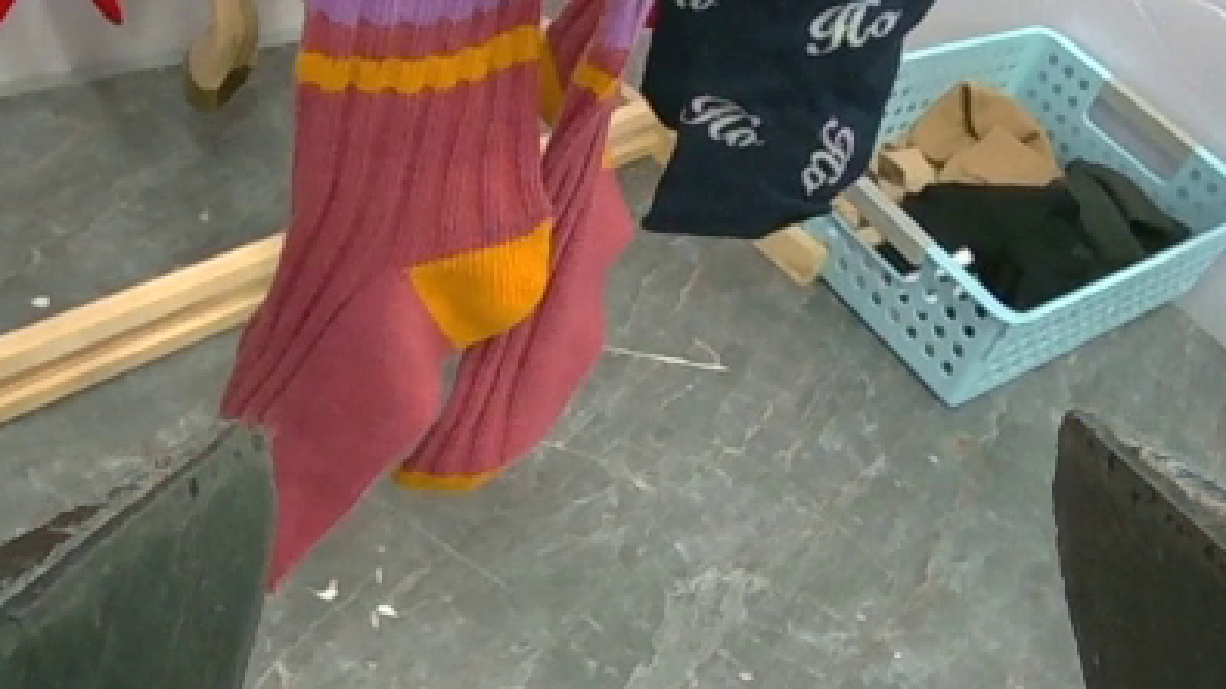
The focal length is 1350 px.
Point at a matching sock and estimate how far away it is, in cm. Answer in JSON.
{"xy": [420, 221], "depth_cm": 35.3}
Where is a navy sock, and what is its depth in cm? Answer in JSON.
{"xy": [786, 166], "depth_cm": 46.8}
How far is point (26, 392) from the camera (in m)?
0.57
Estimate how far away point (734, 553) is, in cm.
64.1
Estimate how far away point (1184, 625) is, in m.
0.11
